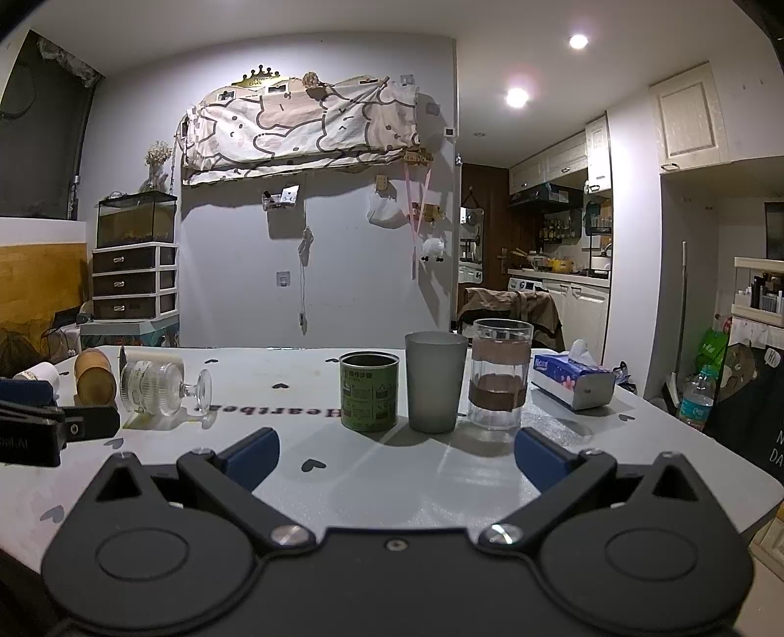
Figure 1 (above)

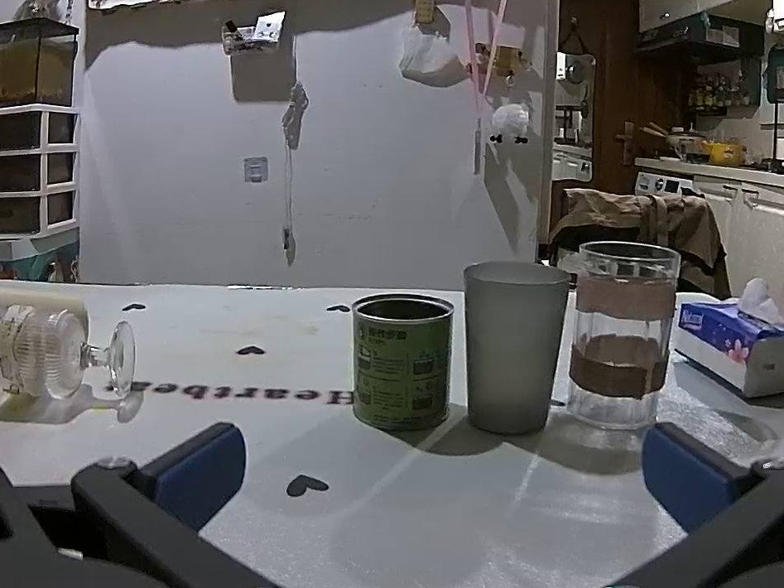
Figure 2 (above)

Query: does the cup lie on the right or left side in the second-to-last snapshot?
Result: left
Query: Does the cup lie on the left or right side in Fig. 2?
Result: right
